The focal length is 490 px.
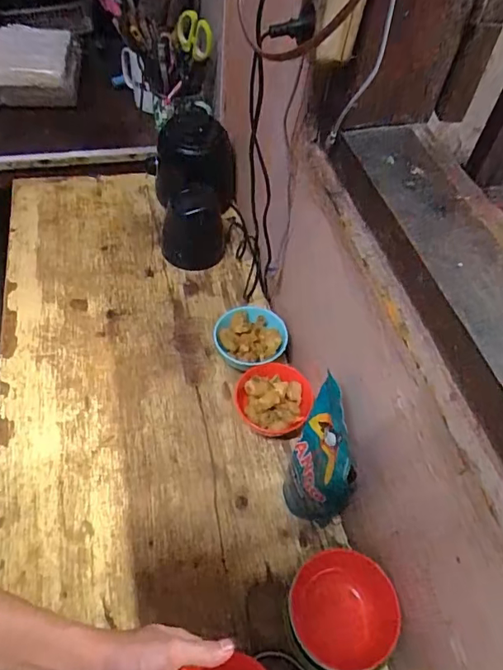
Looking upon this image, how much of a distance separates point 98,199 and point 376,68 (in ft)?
2.242

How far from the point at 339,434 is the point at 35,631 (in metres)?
0.326

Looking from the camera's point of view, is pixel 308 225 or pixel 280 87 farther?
pixel 308 225

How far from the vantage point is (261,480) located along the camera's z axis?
26.48 inches

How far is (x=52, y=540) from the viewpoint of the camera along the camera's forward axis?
0.603 m

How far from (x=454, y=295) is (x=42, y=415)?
575 millimetres

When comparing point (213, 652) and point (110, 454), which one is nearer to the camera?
point (213, 652)

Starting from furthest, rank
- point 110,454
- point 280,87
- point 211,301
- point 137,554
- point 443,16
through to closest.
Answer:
point 211,301
point 110,454
point 137,554
point 280,87
point 443,16

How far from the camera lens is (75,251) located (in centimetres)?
90.7

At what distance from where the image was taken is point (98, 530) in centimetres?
61.4

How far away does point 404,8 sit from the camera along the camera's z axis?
1.440ft

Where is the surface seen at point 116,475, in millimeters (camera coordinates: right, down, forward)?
(-183, 190, 659)

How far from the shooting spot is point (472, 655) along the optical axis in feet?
1.285

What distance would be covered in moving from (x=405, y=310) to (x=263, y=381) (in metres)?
0.321

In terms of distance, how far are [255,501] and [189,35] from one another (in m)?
0.855

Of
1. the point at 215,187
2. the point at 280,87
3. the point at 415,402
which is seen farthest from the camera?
the point at 215,187

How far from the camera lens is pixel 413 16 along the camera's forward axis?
45.3 cm

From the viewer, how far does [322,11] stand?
42.9cm

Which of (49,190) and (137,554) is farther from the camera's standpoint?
(49,190)

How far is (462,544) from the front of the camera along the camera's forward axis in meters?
0.386

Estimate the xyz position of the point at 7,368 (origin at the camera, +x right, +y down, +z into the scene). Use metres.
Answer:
(-0.369, 0.050, 0.737)

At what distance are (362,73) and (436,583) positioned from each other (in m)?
0.489

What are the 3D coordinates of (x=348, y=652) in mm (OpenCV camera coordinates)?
(101, 331, 509)
